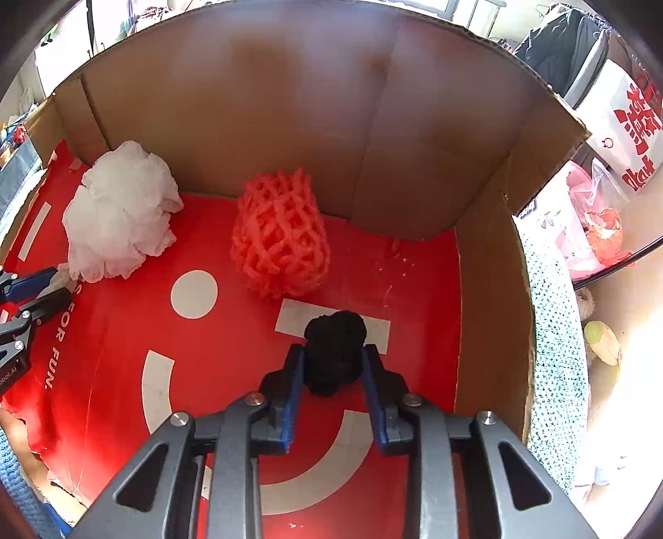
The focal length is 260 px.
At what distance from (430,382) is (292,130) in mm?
150

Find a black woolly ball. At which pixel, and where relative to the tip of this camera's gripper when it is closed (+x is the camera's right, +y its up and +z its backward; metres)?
(335, 348), offset (0.000, 0.010, 0.018)

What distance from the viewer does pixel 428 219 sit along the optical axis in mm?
149

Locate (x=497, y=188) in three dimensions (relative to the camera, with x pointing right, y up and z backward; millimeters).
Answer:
(83, 50, -102)

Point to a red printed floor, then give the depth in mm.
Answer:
[414, 290], 156 mm

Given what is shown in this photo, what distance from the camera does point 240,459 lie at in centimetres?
4.9

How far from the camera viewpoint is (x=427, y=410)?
69 mm

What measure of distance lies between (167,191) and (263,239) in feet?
0.286

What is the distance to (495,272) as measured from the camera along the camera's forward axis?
0.099 meters

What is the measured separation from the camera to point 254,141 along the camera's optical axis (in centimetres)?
11.8

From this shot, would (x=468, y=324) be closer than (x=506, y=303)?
No

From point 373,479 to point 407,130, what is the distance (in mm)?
177

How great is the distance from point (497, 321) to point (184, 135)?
19.3 cm

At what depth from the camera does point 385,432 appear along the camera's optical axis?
0.065 meters

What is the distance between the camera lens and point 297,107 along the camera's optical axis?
9.6 centimetres

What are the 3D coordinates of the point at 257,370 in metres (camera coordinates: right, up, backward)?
(-0.041, -0.045, -0.128)

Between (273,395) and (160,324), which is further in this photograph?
(160,324)

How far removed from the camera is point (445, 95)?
7.6cm

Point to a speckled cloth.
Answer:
(555, 331)

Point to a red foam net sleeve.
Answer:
(281, 236)

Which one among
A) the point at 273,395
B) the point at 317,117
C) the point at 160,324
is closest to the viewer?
the point at 273,395
